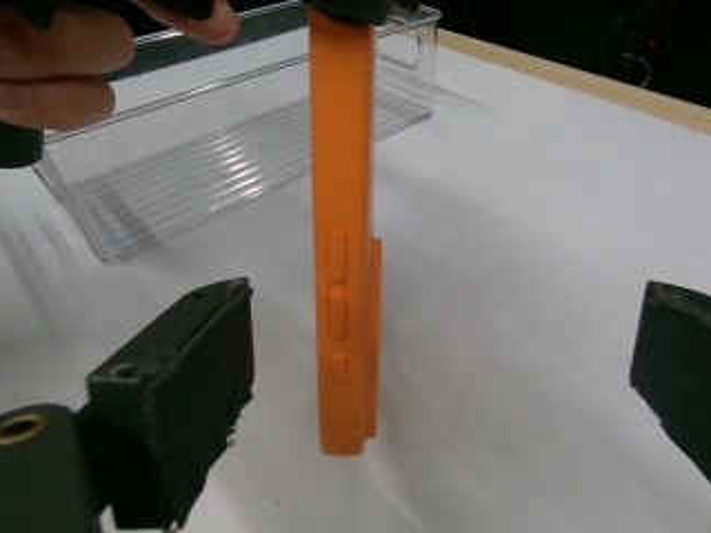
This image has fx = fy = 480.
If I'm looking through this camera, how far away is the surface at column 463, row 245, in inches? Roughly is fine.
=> around 10 in
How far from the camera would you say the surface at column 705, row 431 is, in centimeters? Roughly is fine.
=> around 8 cm
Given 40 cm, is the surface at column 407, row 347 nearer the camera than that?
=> yep
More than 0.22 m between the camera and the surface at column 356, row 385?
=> nope
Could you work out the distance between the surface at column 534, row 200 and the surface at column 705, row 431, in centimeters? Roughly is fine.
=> around 22 cm
